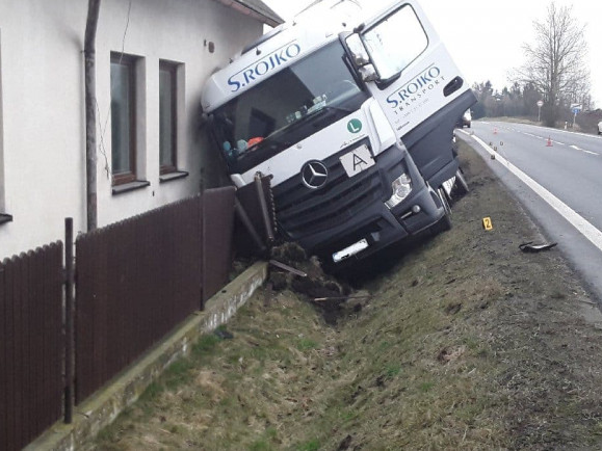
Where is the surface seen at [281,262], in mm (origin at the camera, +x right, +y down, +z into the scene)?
(-247, 464, 10320)

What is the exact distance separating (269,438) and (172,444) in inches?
35.9

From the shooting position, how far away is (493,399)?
4.98 meters

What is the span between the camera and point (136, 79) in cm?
932

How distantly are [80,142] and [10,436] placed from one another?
3.56 m

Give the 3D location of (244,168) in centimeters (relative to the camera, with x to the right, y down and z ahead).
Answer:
(-72, -73, 1059)

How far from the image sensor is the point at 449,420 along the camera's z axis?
491 cm

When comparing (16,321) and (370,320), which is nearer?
(16,321)

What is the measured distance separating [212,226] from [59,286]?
12.5ft

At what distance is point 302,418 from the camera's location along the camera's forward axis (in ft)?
22.3

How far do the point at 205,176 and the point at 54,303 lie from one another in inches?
283

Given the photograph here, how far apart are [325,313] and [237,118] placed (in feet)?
9.34

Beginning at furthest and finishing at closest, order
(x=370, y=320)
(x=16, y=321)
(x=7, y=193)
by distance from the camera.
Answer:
(x=370, y=320) > (x=7, y=193) > (x=16, y=321)

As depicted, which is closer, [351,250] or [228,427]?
[228,427]

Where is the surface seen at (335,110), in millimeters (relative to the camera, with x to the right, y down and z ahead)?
(432, -1447, 10319)

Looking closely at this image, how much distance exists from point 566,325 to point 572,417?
5.96ft

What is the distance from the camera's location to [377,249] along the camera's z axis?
10604 mm

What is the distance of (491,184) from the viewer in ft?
54.0

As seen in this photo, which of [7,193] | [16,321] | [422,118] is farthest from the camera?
[422,118]

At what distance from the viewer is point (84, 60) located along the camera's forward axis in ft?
24.4

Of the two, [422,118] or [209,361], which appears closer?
[209,361]

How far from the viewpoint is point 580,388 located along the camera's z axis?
16.0 feet

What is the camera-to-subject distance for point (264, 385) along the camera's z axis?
727 cm
